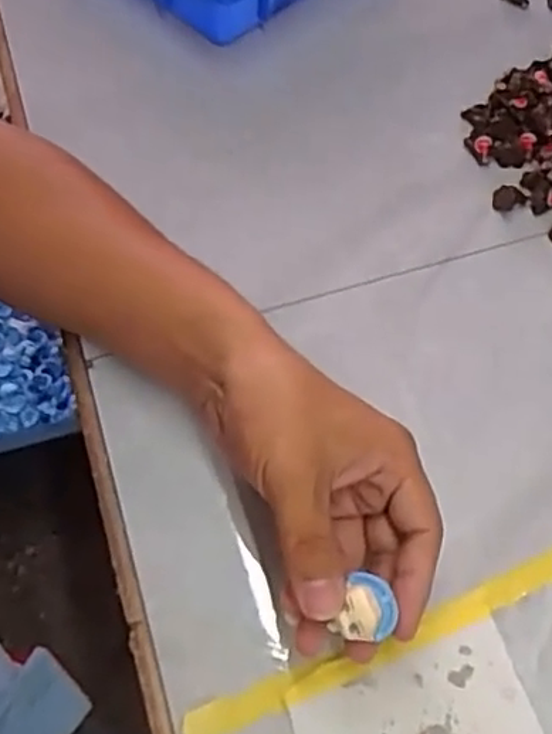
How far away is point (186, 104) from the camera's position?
54.9cm

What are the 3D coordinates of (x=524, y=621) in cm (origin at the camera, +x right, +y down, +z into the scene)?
(12.4, 12.5, 40.9)

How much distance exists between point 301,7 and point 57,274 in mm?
317

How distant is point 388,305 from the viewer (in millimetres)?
484

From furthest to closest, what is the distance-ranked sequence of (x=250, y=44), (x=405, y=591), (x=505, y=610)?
1. (x=250, y=44)
2. (x=505, y=610)
3. (x=405, y=591)

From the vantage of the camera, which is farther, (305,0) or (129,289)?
(305,0)

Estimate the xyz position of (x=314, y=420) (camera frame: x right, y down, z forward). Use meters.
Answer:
(0.018, 0.024, 0.377)

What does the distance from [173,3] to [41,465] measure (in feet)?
2.426

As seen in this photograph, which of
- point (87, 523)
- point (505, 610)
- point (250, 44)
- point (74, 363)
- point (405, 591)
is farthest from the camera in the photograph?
point (87, 523)

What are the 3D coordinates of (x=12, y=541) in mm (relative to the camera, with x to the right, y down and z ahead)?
(-346, 226, 1127)

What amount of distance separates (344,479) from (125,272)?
152mm

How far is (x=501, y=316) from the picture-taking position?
483 millimetres

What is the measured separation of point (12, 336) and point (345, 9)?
0.667 m

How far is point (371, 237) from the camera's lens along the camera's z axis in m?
0.503

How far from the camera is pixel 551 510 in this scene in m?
0.432

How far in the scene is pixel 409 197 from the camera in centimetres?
52.0

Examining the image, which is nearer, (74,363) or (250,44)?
(74,363)

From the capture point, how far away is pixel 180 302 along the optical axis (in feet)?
1.311

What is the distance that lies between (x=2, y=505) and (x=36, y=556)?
82 millimetres

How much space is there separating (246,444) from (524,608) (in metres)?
0.169

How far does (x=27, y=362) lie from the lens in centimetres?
107.7

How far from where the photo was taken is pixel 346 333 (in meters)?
0.473

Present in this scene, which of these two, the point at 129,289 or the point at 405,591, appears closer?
the point at 405,591
